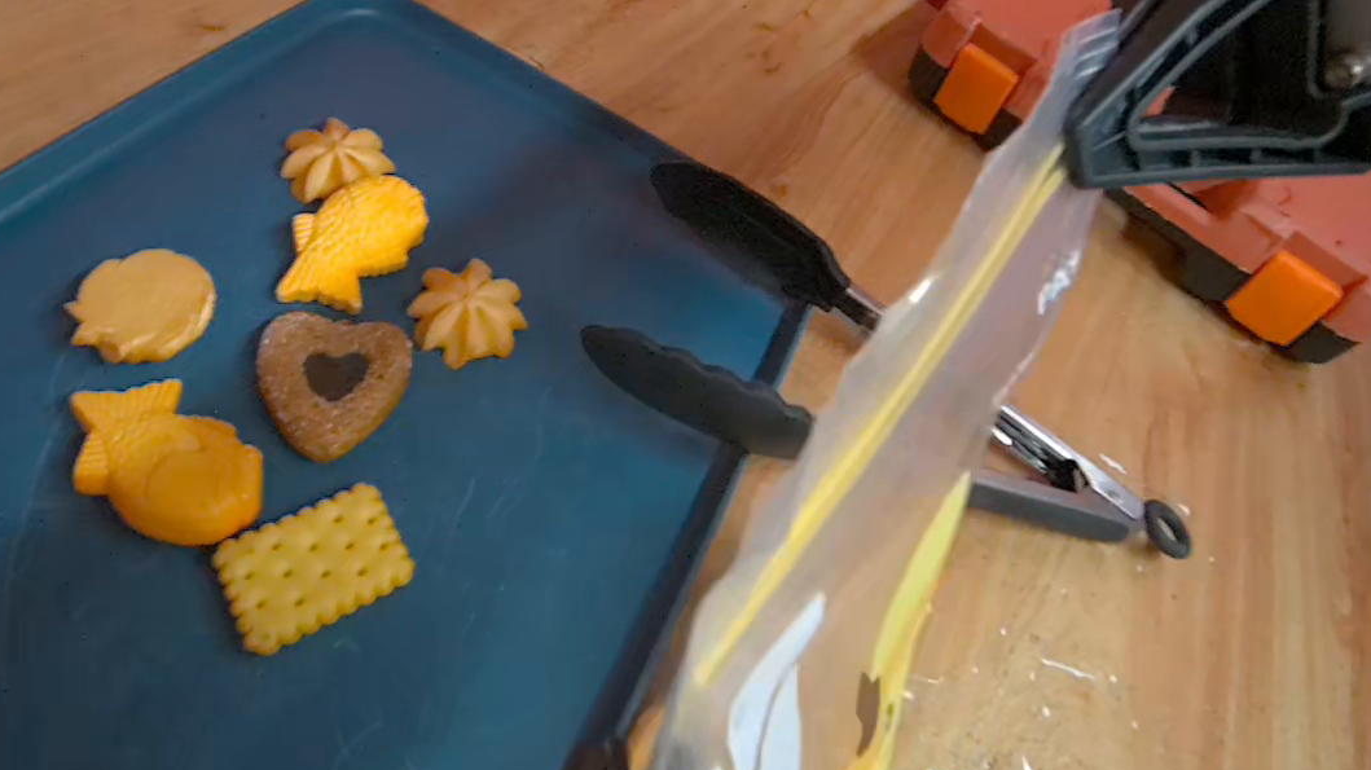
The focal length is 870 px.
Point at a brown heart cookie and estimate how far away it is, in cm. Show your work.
Location: (330, 366)
Edge pixels: (258, 379), (400, 398)
Size in the image = √((400 - 258)² + (398 - 379)²) = 143 px
Actual size ≈ 4.5 cm
Depth = focal length × actual size / size in the image = 870 × 4.5 / 143 = 27.4 cm
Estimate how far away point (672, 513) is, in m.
0.301
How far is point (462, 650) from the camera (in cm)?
25.3
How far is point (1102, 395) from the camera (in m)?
0.404
